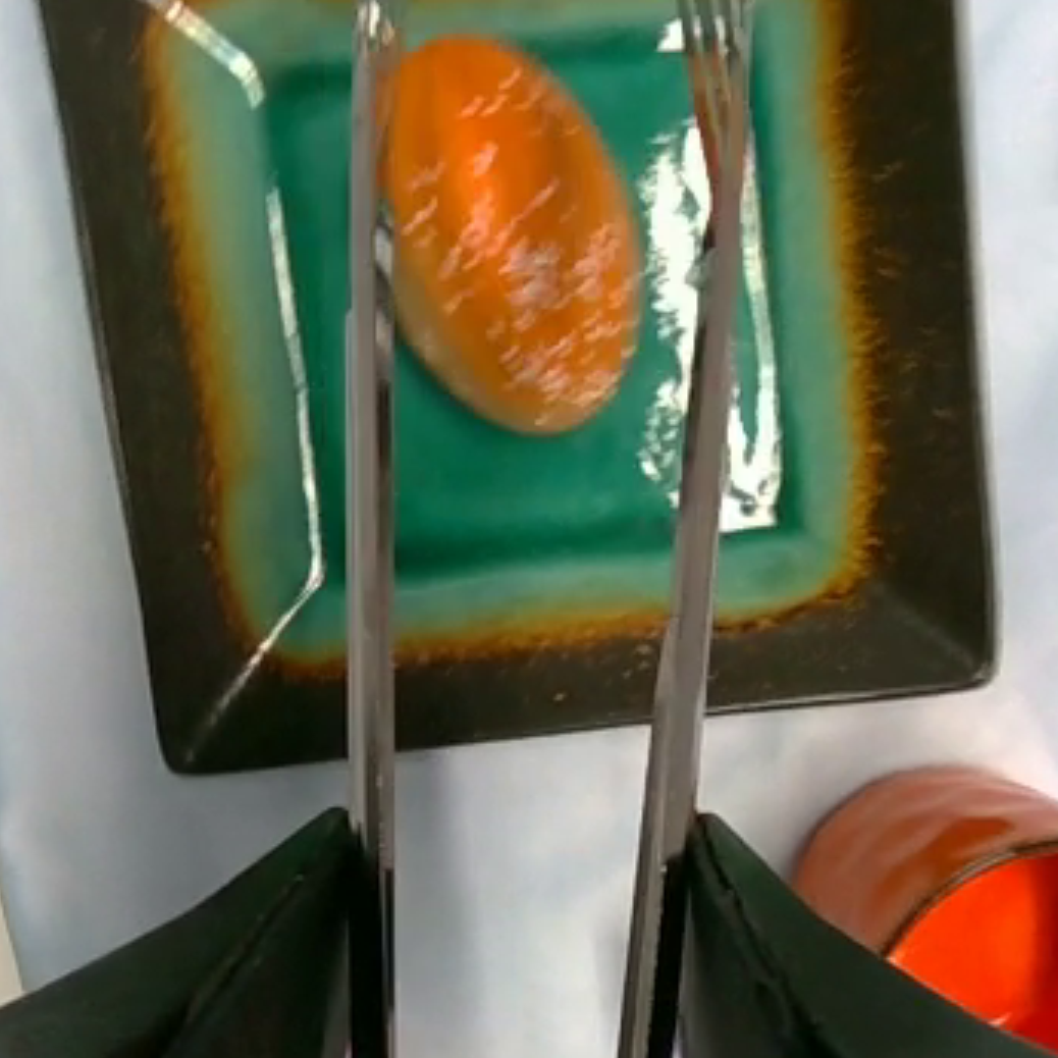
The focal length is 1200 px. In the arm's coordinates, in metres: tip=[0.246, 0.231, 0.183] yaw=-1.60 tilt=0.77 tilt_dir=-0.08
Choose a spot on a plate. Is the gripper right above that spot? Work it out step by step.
Plate: pixel (200, 68)
Where the gripper would land: (513, 700)
Offset right in the image ≈ -0.074 m
Offset up in the image ≈ 0.148 m
Image right, in the arm's axes = (cos(yaw), sin(yaw)) = (cos(-1.60), sin(-1.60)) = (-0.029, -1.000)
Image up, in the arm's axes = (-sin(yaw), cos(yaw)) = (1.000, -0.029)
Move = offset right * image right + offset up * image up = -0.074 * (-0.029, -1.000) + 0.148 * (1.000, -0.029) = (0.150, 0.070) m
New position = tip + move = (0.246, 0.231) + (0.150, 0.070) = (0.396, 0.301) m
Length of the move = sqrt(0.150^2 + 0.070^2) = 0.166 m
Lined up (within 0.02 m)? 0.166 >= 0.02, so no
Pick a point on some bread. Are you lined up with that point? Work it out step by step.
Bread: pixel (506, 197)
Where the gripper would land: (513, 700)
Offset right in the image ≈ -0.003 m
Offset up in the image ≈ 0.111 m
Image right, in the arm's axes = (cos(yaw), sin(yaw)) = (cos(-1.60), sin(-1.60)) = (-0.029, -1.000)
Image up, in the arm's axes = (-sin(yaw), cos(yaw)) = (1.000, -0.029)
Move = offset right * image right + offset up * image up = -0.003 * (-0.029, -1.000) + 0.111 * (1.000, -0.029) = (0.111, 0.000) m
New position = tip + move = (0.246, 0.231) + (0.111, 0.000) = (0.357, 0.231) m
Length of the move = sqrt(0.111^2 + 0.000^2) = 0.111 m
Lined up (within 0.02 m)? 0.111 >= 0.02, so no
